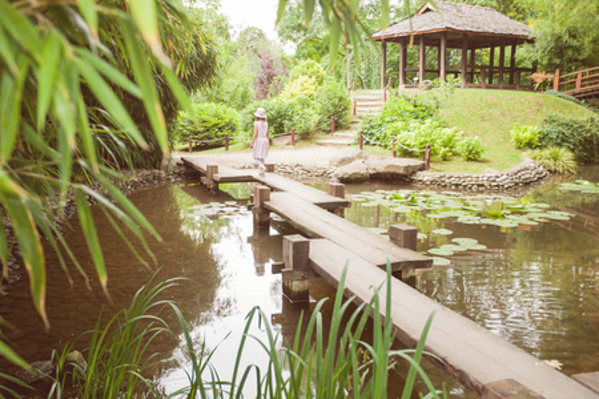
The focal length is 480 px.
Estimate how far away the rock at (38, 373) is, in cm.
301.8
